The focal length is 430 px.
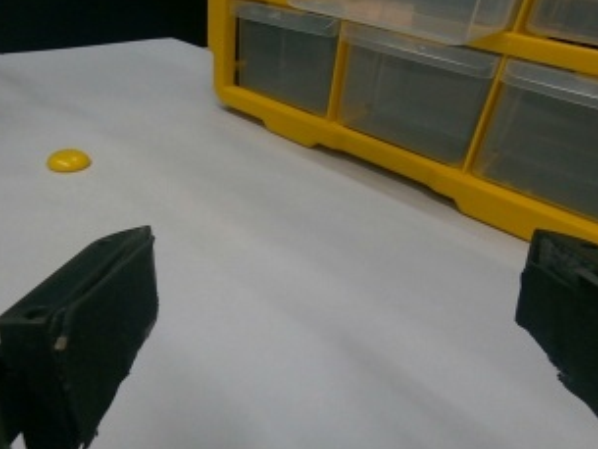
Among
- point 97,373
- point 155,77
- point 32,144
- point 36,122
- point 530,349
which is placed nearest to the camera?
point 97,373

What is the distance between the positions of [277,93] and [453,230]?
0.206 metres

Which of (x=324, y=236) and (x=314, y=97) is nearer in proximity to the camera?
(x=324, y=236)

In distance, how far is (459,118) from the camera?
299mm

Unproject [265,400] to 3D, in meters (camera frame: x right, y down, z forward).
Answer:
(-0.013, 0.070, 0.168)

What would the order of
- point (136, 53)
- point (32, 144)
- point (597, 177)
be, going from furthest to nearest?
point (136, 53) → point (32, 144) → point (597, 177)

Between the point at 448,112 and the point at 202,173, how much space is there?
183mm

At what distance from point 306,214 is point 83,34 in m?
0.513

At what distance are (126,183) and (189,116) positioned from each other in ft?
0.457

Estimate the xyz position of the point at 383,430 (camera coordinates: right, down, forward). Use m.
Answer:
(0.032, 0.079, 0.163)

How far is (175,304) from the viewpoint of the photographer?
0.676ft

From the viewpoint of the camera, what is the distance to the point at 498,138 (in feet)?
0.938

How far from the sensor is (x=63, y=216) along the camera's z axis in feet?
0.839

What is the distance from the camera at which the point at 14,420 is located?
6.2 centimetres

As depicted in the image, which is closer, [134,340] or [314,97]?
[134,340]

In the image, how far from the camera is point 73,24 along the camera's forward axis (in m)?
0.583

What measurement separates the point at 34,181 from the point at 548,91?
331 mm

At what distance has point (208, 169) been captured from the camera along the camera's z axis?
1.072 feet

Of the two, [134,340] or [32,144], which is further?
[32,144]

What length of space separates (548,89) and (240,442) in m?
0.250

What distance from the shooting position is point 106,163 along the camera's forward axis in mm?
317

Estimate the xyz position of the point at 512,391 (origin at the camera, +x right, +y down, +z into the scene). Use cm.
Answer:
(9.2, 7.2, 18.4)

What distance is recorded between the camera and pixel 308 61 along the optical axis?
0.360 meters
